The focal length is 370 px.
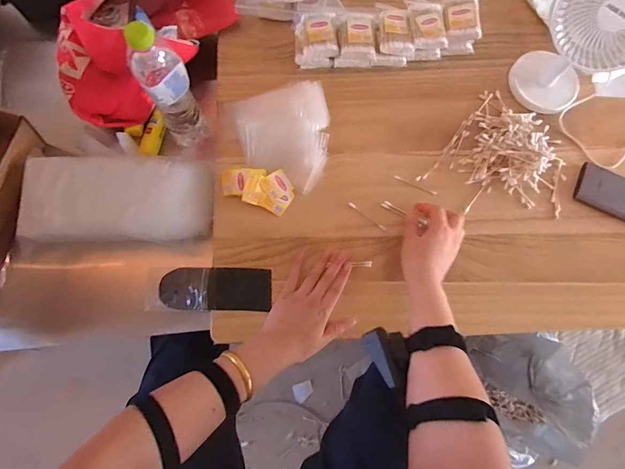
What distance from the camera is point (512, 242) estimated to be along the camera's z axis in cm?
58.2

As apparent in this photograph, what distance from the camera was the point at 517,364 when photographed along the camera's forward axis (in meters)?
0.901

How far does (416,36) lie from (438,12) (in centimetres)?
5.9

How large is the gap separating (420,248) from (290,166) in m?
0.236

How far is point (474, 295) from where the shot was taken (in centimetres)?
56.1

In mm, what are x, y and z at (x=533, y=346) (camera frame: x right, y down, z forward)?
(527, 268, 892)

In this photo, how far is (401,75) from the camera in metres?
0.645

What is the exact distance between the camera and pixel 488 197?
59.5 cm

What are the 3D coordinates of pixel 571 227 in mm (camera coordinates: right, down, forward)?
(403, -10, 582)

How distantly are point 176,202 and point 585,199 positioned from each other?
65.1cm

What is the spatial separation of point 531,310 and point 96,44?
2.467 ft

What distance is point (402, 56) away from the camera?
60.8 centimetres

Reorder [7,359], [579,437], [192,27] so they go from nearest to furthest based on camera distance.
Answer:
[192,27], [579,437], [7,359]

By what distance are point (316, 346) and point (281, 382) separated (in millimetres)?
557

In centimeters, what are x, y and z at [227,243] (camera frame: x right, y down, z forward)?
(-13.1, 1.5, 57.3)

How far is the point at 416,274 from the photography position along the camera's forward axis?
1.582ft

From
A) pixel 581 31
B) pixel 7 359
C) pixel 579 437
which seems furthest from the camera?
pixel 7 359

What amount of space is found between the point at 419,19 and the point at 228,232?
0.458m

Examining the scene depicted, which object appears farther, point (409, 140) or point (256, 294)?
point (409, 140)

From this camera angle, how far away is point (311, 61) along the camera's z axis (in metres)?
0.606

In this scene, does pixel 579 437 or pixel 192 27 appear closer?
pixel 192 27

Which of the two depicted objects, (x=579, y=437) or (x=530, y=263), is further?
(x=579, y=437)

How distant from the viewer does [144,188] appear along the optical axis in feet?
1.892
